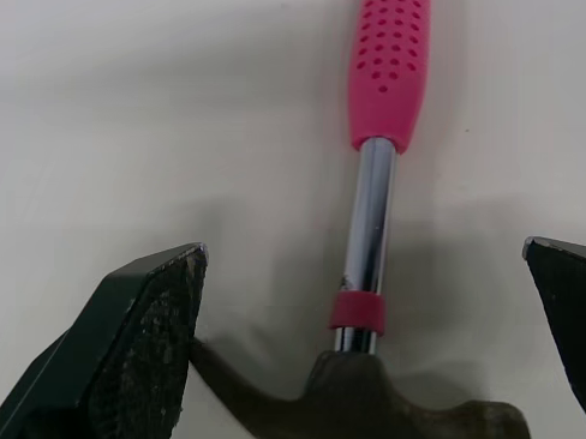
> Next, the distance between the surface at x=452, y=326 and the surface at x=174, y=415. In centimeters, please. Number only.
7.0
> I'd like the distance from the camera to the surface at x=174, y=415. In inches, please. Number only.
3.4
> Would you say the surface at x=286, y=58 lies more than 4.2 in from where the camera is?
yes
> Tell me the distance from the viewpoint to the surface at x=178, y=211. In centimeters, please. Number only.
14.1
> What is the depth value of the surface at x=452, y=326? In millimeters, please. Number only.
119
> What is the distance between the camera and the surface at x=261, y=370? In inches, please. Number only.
4.7
